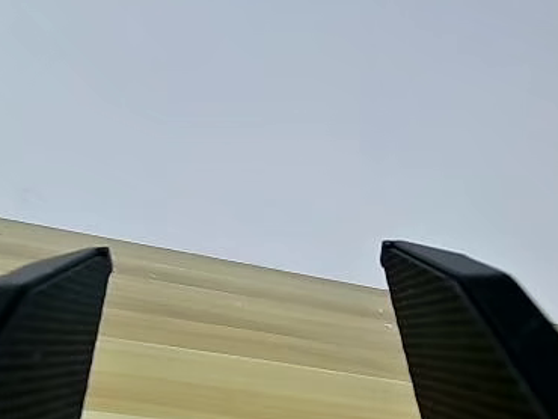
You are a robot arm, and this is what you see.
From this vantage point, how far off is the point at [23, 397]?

67 millimeters.

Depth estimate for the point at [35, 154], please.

532 millimeters.

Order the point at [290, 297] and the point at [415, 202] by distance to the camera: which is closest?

The point at [290, 297].

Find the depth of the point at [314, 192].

604 millimeters.

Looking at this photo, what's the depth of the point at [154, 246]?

587 millimeters.

